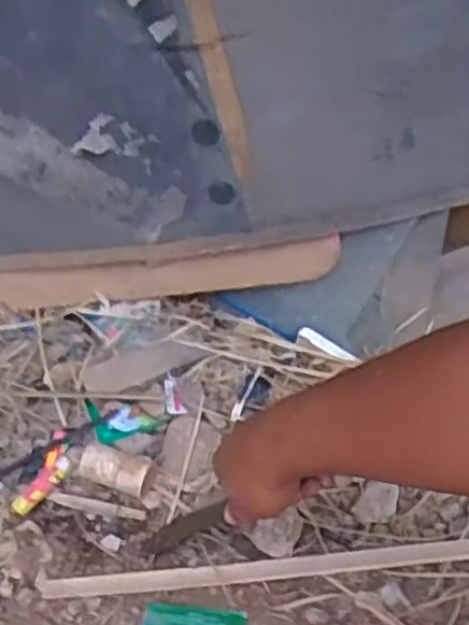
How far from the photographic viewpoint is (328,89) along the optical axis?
71.9cm

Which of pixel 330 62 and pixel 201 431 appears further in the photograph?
pixel 201 431

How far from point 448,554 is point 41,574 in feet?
1.320

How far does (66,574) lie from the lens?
29.88 inches

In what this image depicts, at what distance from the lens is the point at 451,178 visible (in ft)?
2.521

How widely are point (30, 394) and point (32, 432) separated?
44mm

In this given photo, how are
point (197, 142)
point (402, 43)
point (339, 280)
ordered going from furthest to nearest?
point (339, 280) → point (197, 142) → point (402, 43)

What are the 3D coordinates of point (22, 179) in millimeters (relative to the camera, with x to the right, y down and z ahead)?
(-219, -134, 860)

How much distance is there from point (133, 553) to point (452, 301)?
0.439 metres

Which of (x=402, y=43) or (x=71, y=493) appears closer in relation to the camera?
(x=402, y=43)

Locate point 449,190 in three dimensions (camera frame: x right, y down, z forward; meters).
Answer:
(0.211, -0.117, 0.781)

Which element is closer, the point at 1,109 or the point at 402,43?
the point at 402,43

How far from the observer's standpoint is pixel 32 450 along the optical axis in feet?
2.811

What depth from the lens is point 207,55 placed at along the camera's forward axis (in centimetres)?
71.4

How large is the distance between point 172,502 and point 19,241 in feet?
1.127

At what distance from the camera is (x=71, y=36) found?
74.0 cm

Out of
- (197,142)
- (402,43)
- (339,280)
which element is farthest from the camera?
(339,280)

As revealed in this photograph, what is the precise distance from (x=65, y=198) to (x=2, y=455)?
0.282 m

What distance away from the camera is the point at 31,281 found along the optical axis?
0.945 m

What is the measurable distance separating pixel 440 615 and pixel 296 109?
490mm

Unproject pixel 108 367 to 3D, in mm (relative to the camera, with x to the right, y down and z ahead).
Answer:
(-141, 64, 890)

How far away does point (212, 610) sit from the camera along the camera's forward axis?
72.3 centimetres

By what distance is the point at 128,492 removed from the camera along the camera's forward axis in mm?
796
